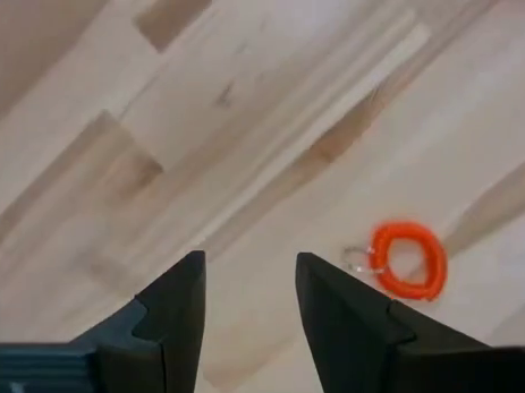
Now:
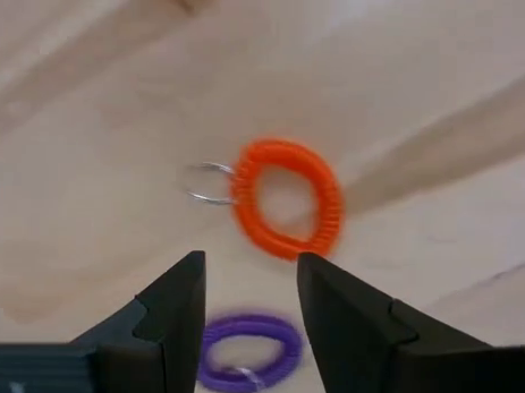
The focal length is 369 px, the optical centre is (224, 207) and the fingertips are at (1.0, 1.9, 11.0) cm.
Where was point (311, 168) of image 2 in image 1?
[420, 234]
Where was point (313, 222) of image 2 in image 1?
[426, 270]
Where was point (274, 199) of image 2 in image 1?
[399, 260]
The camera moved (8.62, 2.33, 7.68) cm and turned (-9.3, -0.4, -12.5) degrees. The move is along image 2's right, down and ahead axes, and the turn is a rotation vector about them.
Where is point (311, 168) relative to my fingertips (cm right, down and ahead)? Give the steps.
In image 1: (420, 234)
Lens distortion: small
Without the rotation = (420, 234) rotated by (9.3, 0.4, 12.5) degrees = (418, 216)
Shift in x = 418 - 311 = 107 px
Pixels from centre = 418 - 224 = 194 px
Depth = (focal length * move right - pixels from centre * move ahead) / shift = (369 * 8.62 - 194 * 7.68) / 107 = (3180.78 - 1489.92) / 107 = 1690.86 / 107 = 15.8 cm
Right of the camera = (x - centre x) * depth / focal length = (311 - 224) * 15.8 / 369 = 3.7 cm
Down from the camera = (y - centre y) * depth / focal length = (168 - 207) * 15.8 / 369 = -1.7 cm
From the fingertips = (right, down, depth) - fingertips = (3.7, -1.7, 15.8) - (1.0, 1.9, 11.0) = (2.7, -3.6, 4.8) cm
Would the fingertips close on that exact spot? no
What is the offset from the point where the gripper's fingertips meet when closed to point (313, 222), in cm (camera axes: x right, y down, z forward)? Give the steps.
In image 1: (426, 270)
Lens distortion: small
Without the rotation = (426, 270) rotated by (9.3, 0.4, 12.5) degrees = (413, 252)
Shift in x = 413 - 313 = 100 px
Pixels from centre = 413 - 224 = 189 px
Depth = (focal length * move right - pixels from centre * move ahead) / shift = (369 * 8.62 - 189 * 7.68) / 100 = (3180.78 - 1451.52) / 100 = 1729.26 / 100 = 17.3 cm
Right of the camera = (x - centre x) * depth / focal length = (313 - 224) * 17.3 / 369 = 4.2 cm
Down from the camera = (y - centre y) * depth / focal length = (222 - 207) * 17.3 / 369 = 0.7 cm
From the fingertips = (right, down, depth) - fingertips = (4.2, 0.7, 17.3) - (1.0, 1.9, 11.0) = (3.2, -1.2, 6.3) cm
Would the fingertips close on that exact spot? no
